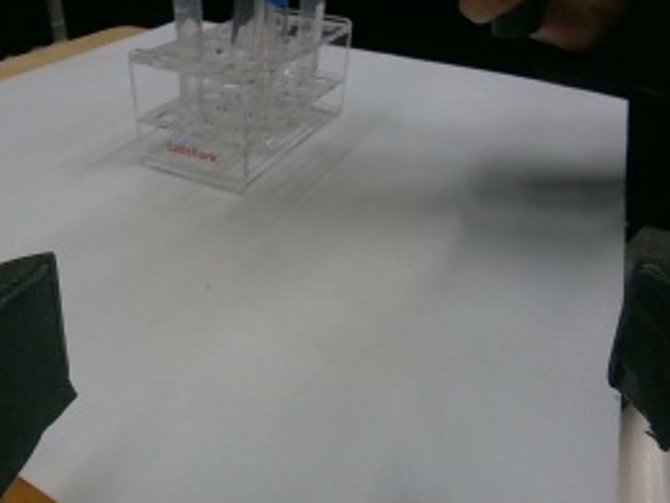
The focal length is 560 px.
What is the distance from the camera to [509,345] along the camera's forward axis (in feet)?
0.82

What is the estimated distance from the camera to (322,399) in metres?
0.21

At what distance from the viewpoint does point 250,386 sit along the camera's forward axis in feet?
0.71

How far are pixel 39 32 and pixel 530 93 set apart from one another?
8.326ft

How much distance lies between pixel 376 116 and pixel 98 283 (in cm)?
27.5

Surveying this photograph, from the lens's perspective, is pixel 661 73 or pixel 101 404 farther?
pixel 661 73

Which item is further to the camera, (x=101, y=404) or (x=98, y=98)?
(x=98, y=98)

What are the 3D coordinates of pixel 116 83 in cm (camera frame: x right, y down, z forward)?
(-19.3, -14.9, 47.9)

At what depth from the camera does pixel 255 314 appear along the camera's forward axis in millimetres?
250

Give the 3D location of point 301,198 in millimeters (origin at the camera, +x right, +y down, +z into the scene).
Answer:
(-21, -32, 338)

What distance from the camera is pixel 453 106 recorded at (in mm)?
489

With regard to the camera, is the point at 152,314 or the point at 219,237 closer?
the point at 152,314

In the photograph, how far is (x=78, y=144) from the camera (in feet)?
1.23

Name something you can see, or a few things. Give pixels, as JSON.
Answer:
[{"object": "clear plastic rack", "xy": [240, 101]}]

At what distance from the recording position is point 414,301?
0.27 metres

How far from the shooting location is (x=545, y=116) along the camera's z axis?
484 mm

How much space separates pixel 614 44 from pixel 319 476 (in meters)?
0.25

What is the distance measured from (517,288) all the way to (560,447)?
93 mm
